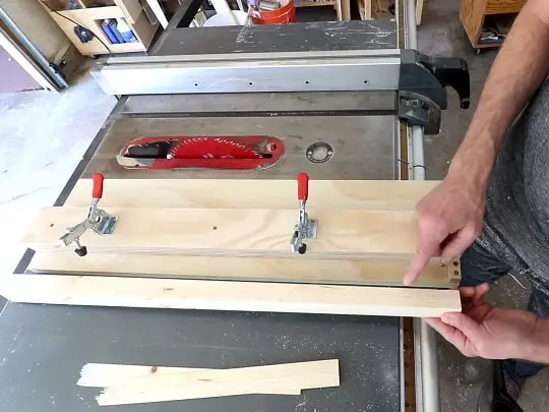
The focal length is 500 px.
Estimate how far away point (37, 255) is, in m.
0.957
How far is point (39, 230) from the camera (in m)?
0.912
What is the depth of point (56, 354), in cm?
88.4
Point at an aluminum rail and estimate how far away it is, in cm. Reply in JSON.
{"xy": [250, 73], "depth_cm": 119.5}
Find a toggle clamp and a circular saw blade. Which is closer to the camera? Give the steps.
Toggle clamp: pixel (90, 221), depth ~ 87.3 cm
Circular saw blade: pixel (211, 150), depth ~ 109.1 cm
Depths: 87.3 < 109.1
Closer: toggle clamp
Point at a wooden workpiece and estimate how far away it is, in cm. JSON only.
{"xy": [228, 295], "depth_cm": 83.4}
